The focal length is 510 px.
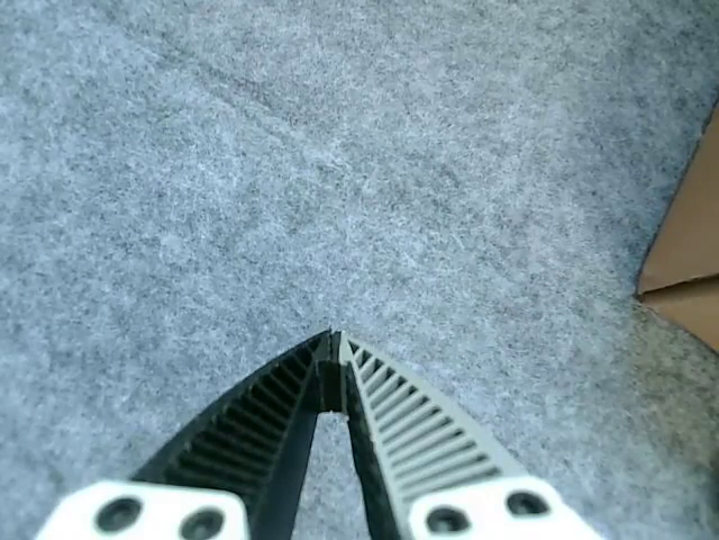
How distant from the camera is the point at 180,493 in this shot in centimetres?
7.3

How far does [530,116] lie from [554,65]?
0.021m

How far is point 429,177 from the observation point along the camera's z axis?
0.496 ft

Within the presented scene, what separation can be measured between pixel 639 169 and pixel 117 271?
160 millimetres

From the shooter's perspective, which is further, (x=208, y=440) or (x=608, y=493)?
(x=608, y=493)

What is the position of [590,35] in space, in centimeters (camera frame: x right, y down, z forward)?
(8.0, -7.6, 17.1)

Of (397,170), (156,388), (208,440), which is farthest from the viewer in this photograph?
(397,170)

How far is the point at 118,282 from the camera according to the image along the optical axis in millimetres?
132

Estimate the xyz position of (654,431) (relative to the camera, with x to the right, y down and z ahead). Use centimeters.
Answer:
(8.8, 4.9, 14.8)

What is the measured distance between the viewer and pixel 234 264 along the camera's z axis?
13.8cm

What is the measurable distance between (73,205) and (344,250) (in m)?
0.072

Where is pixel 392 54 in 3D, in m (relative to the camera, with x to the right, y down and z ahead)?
(0.013, -0.064, 0.157)

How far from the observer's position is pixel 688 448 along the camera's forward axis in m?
0.149

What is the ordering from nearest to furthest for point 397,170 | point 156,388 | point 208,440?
point 208,440 < point 156,388 < point 397,170

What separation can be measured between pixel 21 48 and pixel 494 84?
0.450 feet

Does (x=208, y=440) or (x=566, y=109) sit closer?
(x=208, y=440)

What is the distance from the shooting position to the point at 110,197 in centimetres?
13.6

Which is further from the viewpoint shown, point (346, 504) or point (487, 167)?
point (487, 167)

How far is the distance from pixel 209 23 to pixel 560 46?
0.111 metres

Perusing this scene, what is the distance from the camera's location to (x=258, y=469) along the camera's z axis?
8.4cm

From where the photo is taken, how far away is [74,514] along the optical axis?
69 mm

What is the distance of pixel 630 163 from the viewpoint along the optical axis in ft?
0.537

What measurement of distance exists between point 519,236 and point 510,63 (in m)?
0.057
